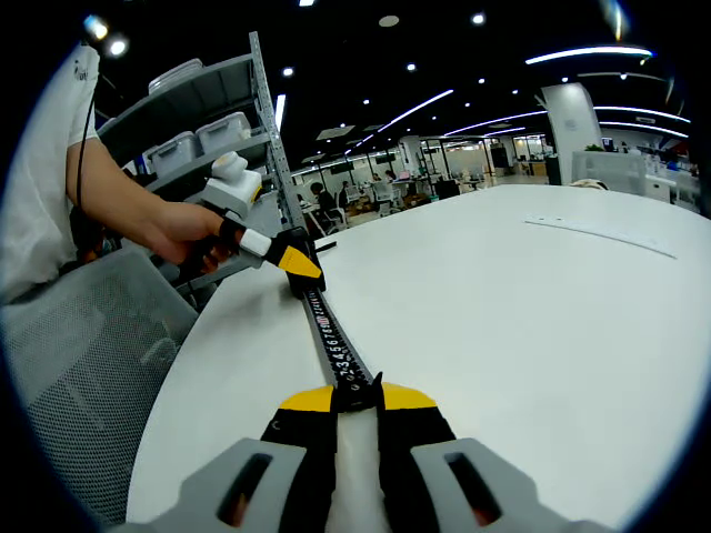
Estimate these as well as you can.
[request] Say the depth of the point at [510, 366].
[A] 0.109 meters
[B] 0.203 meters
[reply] [A] 0.109 meters
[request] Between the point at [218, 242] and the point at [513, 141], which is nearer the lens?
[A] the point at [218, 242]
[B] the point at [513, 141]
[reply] [A] the point at [218, 242]
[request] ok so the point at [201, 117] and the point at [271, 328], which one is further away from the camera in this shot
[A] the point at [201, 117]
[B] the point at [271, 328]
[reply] [A] the point at [201, 117]
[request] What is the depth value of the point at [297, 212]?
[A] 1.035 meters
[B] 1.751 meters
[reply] [A] 1.035 meters
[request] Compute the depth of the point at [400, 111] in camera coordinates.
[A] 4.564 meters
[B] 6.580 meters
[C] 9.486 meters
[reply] [A] 4.564 meters
